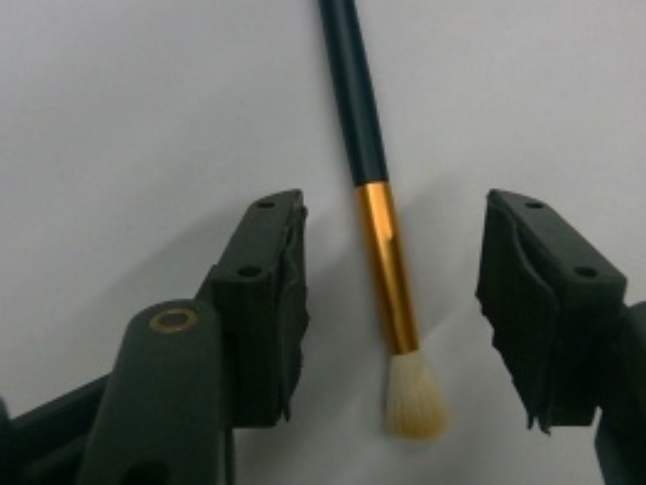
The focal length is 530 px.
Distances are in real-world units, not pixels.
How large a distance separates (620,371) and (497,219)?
0.034m

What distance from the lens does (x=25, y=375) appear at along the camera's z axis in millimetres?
107

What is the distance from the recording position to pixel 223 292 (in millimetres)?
74

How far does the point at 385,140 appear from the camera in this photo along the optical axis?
11.8 cm

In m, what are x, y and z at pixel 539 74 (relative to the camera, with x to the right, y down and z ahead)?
(0.052, -0.040, 0.124)

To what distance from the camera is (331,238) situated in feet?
0.378

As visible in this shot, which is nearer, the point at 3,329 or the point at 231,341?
the point at 231,341

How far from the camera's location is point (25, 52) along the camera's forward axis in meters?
0.112

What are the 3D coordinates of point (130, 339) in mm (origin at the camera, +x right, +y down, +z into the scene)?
(-24, 12, 69)

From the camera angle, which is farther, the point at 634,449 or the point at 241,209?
the point at 241,209

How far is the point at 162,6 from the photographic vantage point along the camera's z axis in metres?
0.116

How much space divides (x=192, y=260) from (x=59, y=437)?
5.0 cm

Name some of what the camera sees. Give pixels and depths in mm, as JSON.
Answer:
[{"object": "ferrule", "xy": [387, 268], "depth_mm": 110}]

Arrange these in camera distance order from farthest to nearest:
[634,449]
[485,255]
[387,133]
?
1. [387,133]
2. [485,255]
3. [634,449]

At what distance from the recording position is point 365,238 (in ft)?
0.369

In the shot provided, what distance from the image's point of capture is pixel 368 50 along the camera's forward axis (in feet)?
0.393

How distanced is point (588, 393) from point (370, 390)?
4.9 cm

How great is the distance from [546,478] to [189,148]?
108mm
